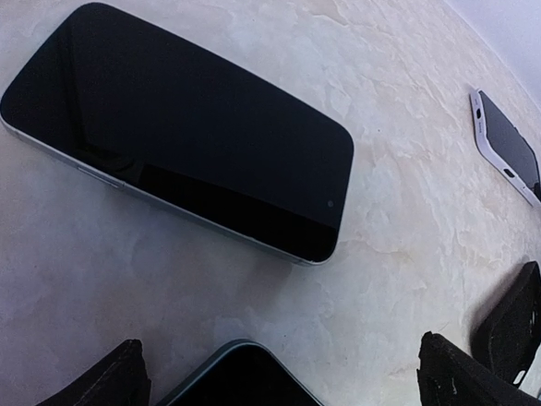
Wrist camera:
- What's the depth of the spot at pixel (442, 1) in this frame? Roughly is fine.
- 31 cm
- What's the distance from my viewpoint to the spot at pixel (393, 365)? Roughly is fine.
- 15 cm
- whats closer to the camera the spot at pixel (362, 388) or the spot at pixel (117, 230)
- the spot at pixel (117, 230)
